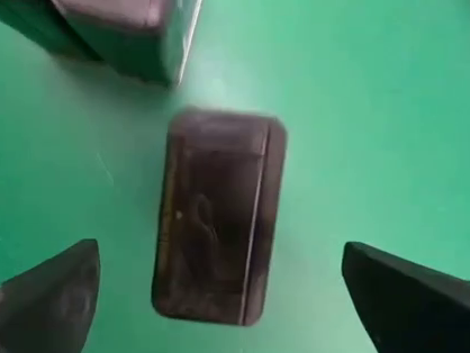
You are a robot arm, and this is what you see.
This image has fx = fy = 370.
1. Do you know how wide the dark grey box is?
1.2 inches
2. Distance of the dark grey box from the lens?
3.8 inches
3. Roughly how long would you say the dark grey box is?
2.2 inches
